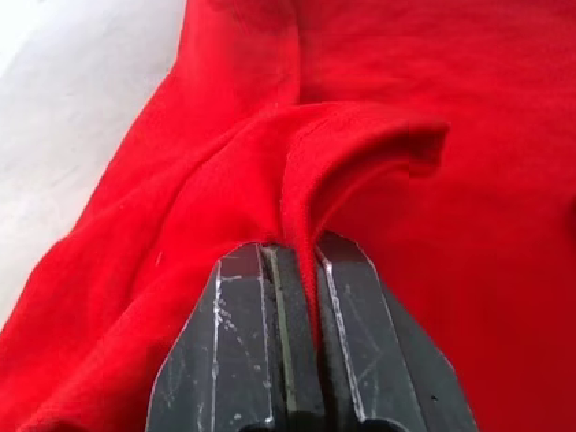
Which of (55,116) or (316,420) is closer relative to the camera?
(316,420)

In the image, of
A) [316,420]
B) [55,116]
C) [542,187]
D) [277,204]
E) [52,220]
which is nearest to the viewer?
[316,420]

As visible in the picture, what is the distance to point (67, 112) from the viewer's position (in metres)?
0.224

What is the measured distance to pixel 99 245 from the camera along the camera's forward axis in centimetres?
13.0

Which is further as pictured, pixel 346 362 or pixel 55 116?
pixel 55 116

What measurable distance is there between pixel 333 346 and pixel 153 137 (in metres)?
0.128

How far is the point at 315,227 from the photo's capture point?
8.4 centimetres

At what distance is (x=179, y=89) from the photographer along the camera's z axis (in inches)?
7.45

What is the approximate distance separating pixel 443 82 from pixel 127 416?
13.6 centimetres

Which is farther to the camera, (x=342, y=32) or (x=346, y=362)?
(x=342, y=32)

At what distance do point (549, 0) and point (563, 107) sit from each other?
6.0cm

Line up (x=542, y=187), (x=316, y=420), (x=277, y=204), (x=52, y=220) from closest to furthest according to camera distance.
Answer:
1. (x=316, y=420)
2. (x=277, y=204)
3. (x=542, y=187)
4. (x=52, y=220)

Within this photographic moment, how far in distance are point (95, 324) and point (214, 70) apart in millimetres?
101

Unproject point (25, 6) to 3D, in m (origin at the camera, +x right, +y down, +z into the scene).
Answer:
(-0.171, -0.137, 0.335)

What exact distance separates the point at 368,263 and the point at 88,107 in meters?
0.183

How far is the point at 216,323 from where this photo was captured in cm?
6.4

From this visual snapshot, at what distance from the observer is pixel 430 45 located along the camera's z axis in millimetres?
182

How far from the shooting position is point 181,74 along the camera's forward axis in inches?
7.66

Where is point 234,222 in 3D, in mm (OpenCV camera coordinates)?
(-10, 1, 104)

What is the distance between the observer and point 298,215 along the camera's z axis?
0.084m

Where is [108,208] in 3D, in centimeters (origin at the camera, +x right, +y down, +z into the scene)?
(-5.0, -0.2, 14.7)

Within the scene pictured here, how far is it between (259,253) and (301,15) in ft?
0.519

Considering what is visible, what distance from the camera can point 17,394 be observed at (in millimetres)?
106
